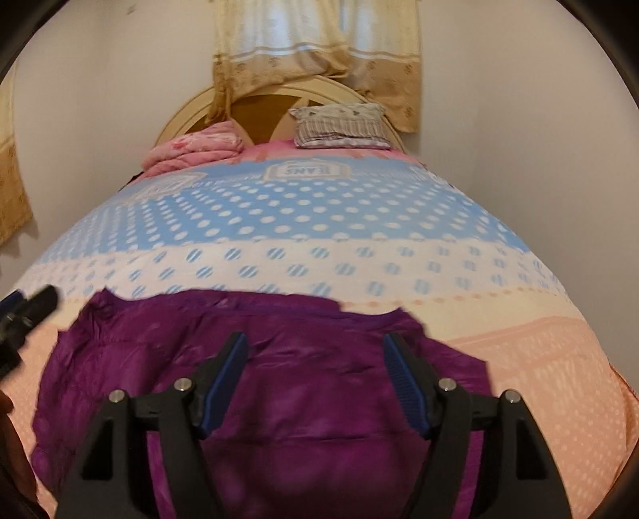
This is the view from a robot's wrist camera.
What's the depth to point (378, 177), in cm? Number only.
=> 74.8
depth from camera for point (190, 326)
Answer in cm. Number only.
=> 21.4
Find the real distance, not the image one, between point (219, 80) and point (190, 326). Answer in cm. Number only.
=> 166.0
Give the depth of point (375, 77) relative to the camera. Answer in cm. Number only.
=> 122.3
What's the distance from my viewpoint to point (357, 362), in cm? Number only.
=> 18.9
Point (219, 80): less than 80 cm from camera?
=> Nope
